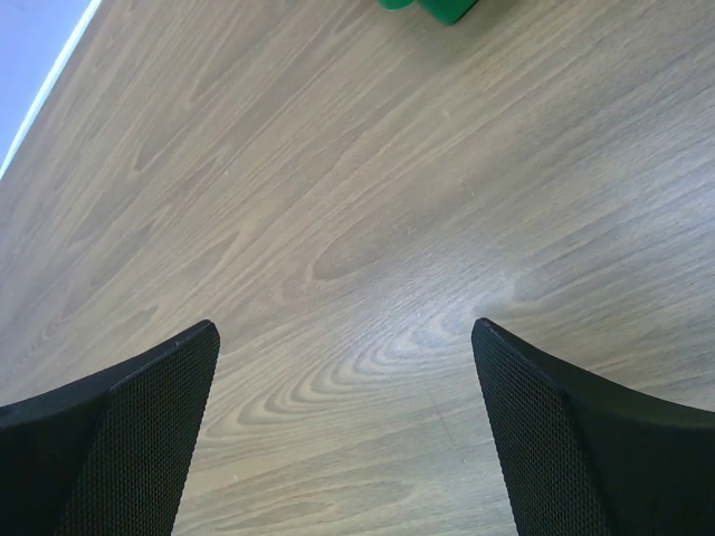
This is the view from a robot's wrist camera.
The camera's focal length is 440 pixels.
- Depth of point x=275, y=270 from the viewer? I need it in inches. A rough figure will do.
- 13 inches.
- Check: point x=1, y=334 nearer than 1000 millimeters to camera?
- Yes.
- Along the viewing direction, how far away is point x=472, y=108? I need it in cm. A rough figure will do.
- 24 centimeters.
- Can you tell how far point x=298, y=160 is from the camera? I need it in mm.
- 312 millimeters.
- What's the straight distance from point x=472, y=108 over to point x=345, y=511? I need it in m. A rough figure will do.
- 0.26 meters.
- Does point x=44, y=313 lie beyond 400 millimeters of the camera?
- Yes.
